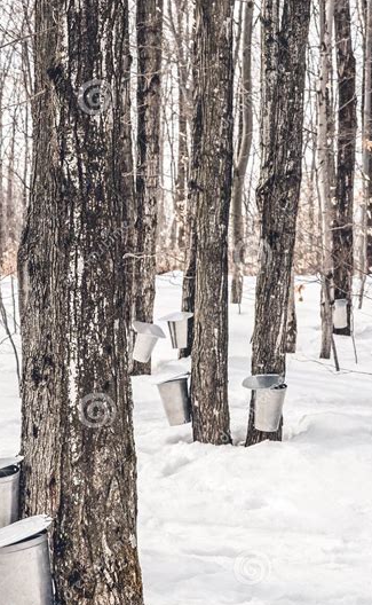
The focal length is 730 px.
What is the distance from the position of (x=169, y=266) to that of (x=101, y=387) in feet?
52.8

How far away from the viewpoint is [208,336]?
5.32 m

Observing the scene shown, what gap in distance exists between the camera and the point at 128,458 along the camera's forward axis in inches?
96.4

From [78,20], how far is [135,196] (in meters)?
5.60

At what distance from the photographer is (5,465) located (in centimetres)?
273

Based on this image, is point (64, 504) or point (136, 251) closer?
point (64, 504)

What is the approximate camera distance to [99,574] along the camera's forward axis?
2.38 metres

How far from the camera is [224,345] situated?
5.39 m

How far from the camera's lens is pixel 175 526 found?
4.16 m

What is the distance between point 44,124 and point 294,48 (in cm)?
317

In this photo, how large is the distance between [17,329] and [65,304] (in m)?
9.19

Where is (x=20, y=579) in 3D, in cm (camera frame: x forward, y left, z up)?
(229, 53, -88)

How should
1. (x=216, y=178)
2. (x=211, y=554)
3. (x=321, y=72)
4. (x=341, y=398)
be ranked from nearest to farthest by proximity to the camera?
(x=211, y=554), (x=216, y=178), (x=341, y=398), (x=321, y=72)

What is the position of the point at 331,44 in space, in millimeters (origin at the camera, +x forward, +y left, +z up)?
(8489, -1638, 2903)

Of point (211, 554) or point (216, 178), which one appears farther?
point (216, 178)

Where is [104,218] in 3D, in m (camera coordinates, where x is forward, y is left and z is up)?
(2.35, 0.26, 0.27)

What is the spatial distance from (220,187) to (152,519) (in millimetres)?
2368

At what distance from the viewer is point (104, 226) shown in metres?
2.35

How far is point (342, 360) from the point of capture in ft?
29.1

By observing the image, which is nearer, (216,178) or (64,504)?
(64,504)

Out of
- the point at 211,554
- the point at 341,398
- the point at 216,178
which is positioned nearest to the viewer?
the point at 211,554

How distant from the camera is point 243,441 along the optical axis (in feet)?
18.2

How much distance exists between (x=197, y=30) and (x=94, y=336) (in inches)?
149
